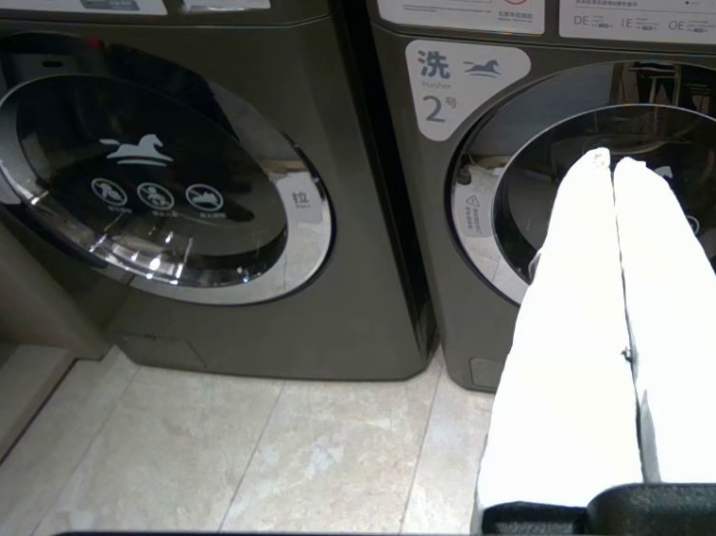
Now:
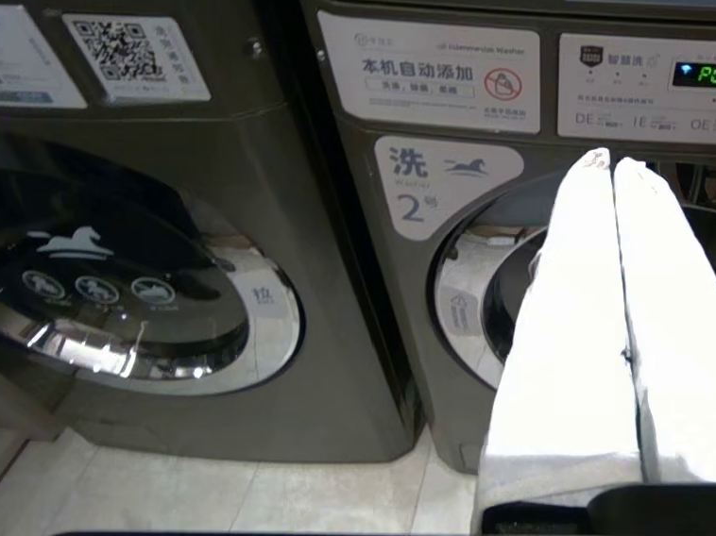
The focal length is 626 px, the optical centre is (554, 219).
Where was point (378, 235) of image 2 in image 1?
[402, 139]
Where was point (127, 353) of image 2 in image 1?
[176, 263]
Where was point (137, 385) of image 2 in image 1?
[183, 292]
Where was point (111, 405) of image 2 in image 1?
[156, 319]
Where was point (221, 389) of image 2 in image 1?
[258, 298]
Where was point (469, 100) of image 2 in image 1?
[486, 5]
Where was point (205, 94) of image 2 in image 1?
[265, 3]
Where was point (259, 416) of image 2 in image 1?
[289, 329]
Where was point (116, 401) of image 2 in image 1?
[161, 314]
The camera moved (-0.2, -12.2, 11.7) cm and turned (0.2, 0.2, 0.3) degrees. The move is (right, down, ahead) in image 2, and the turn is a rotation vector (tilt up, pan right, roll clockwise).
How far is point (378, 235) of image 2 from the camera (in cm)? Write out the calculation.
Same point in image 1: (402, 139)
Lens distortion: small
Without the rotation = (402, 139) rotated by (-0.2, -0.2, -0.3) degrees = (399, 142)
Shift in y = 142 - 235 = -93 px
Pixels from centre = 142 - 219 = -77 px
Depth = (focal length × move down - pixels from centre × move ahead) / shift = (626 × (-12.2) - (-77) × 11.7) / (-93) = (-7637.2 - (-900.9)) / (-93) = -6736.3 / (-93) = 72.4 cm
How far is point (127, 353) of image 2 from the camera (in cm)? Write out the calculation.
Same point in image 1: (176, 263)
Lens distortion: small
Without the rotation = (176, 263) rotated by (-0.2, -0.2, -0.3) degrees = (173, 267)
Shift in y = 267 - 353 = -86 px
Pixels from centre = 267 - 219 = 48 px
Depth = (focal length × move down - pixels from centre × move ahead) / shift = (626 × (-12.2) - 48 × 11.7) / (-86) = (-7637.2 - 561.6) / (-86) = -8198.8 / (-86) = 95.3 cm
